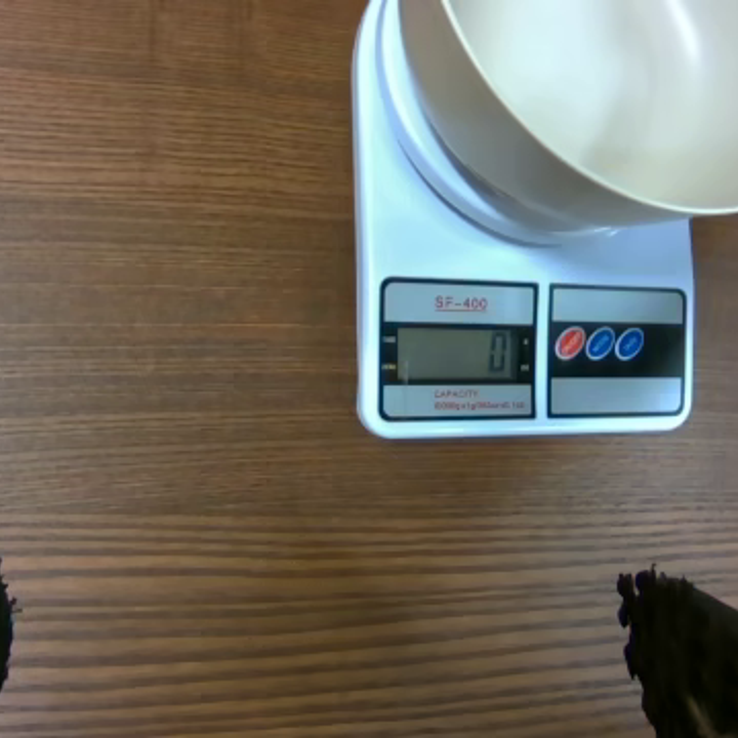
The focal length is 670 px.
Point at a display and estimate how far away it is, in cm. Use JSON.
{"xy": [439, 351], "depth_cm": 26.2}
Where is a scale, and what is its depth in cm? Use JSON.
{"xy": [525, 306], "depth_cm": 27.0}
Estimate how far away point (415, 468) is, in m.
0.276
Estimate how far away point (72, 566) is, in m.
0.241
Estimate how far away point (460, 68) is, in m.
0.188
